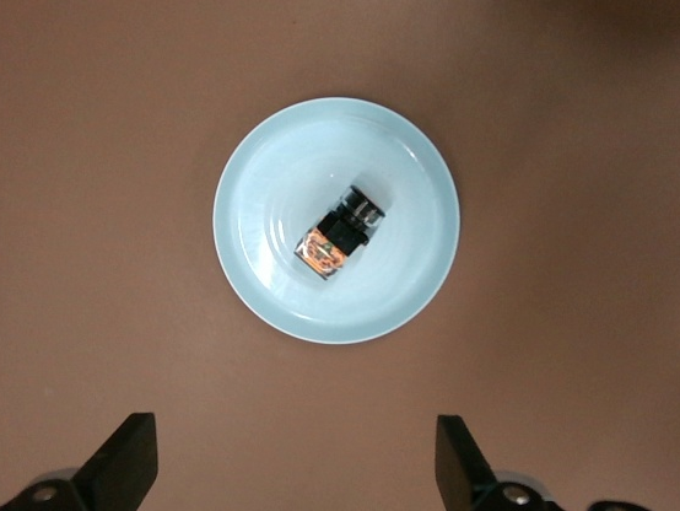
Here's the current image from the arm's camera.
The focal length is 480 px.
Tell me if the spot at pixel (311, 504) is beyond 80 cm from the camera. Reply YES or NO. NO
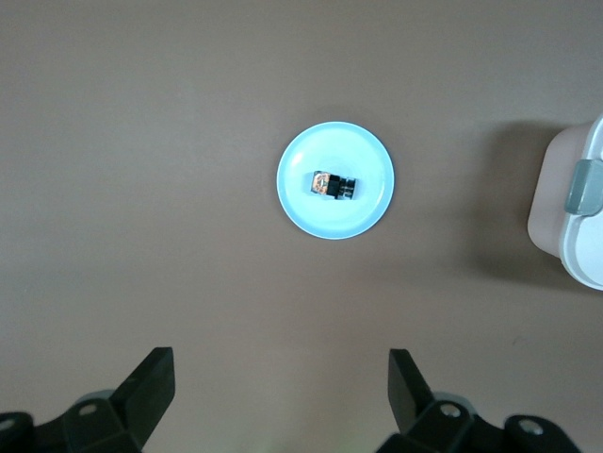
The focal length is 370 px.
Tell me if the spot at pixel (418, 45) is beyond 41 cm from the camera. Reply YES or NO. YES
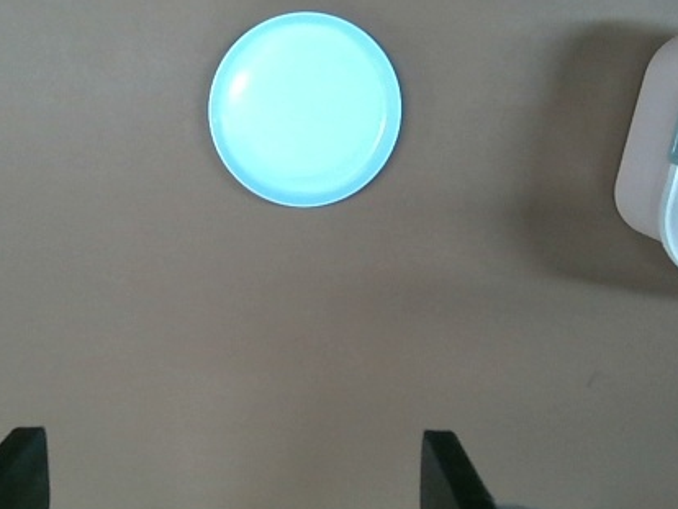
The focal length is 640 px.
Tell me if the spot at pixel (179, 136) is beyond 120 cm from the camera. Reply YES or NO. NO
